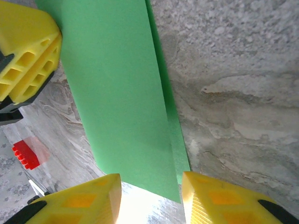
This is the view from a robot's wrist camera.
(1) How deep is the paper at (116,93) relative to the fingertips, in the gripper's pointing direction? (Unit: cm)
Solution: 4.2 cm in the pointing direction.
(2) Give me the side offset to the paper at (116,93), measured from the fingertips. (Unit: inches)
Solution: 0.9 in left, roughly.
